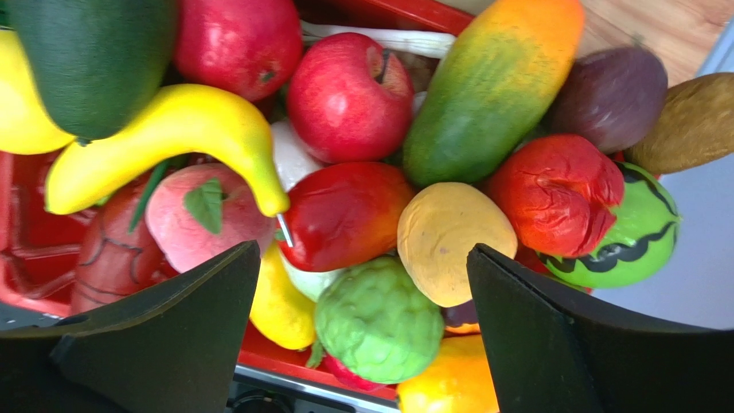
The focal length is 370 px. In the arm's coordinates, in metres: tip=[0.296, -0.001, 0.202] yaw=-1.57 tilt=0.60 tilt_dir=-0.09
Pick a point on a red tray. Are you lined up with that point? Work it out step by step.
Red tray: pixel (39, 234)
Spot straight below the gripper: (356, 211)
Gap right in the image ≈ -0.230 m
Gap up in the image ≈ -0.034 m
Image right, in the arm's axes = (cos(yaw), sin(yaw)) = (cos(-1.57), sin(-1.57)) = (0.001, -1.000)
Image up, in the arm's axes = (-sin(yaw), cos(yaw)) = (1.000, 0.001)
Move = gap right * image right + gap up * image up = -0.230 * (0.001, -1.000) + (-0.034) * (1.000, 0.001) = (-0.034, 0.230) m
Goal = tip + move = (0.296, -0.001) + (-0.034, 0.230) = (0.262, 0.229) m
Length of the move = sqrt((-0.034)^2 + 0.230^2) = 0.232 m
Lined up (within 0.02 m)? 0.232 >= 0.02, so no
